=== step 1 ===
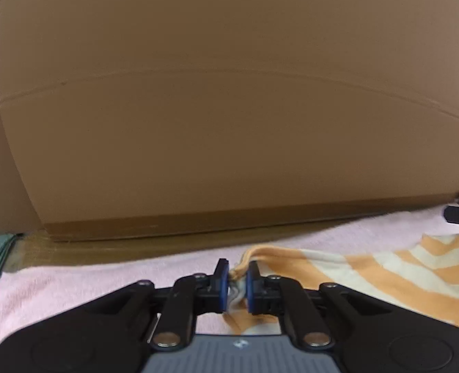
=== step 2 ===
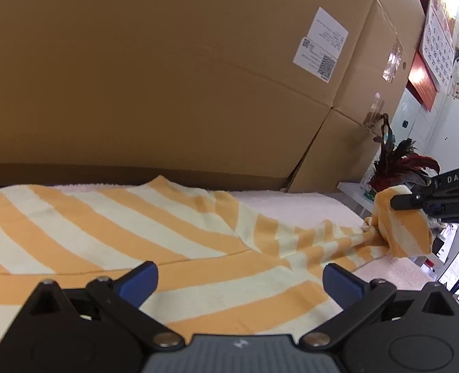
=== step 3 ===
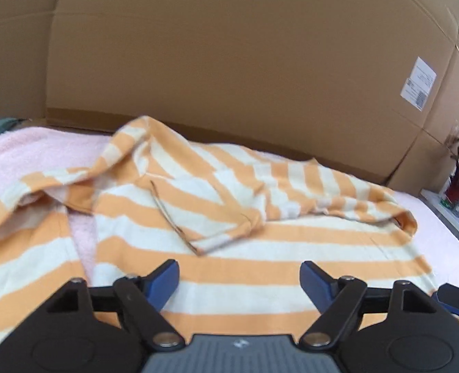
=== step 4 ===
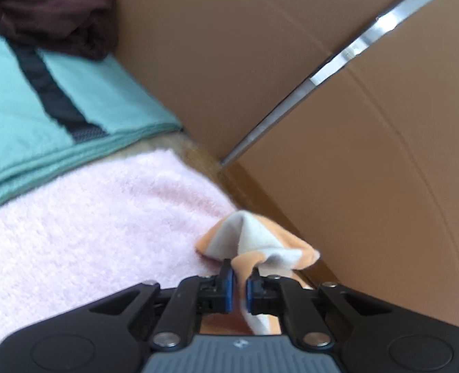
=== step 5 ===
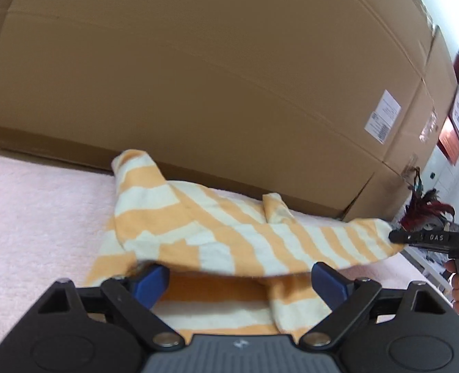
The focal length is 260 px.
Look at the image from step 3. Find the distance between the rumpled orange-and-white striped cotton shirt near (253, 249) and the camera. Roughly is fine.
Roughly 21 centimeters.
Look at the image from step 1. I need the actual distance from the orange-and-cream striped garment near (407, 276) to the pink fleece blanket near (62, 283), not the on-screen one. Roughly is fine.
Roughly 32 centimeters.
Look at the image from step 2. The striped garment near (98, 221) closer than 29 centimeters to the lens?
Yes.
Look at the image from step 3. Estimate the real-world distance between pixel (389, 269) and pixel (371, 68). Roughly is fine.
Roughly 30 centimeters.
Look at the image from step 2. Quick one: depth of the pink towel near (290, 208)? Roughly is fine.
Roughly 35 centimeters.
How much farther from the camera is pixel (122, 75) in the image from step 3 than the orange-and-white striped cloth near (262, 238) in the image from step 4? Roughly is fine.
15 centimeters.
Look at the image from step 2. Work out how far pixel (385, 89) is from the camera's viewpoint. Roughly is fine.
Roughly 45 centimeters.
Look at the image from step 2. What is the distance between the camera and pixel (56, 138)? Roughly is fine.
Roughly 21 centimeters.
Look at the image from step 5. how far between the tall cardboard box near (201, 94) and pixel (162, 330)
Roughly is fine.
Roughly 29 centimeters.
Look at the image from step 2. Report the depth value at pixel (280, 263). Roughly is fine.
Roughly 23 centimeters.
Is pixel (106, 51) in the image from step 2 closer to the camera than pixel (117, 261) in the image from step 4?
No.
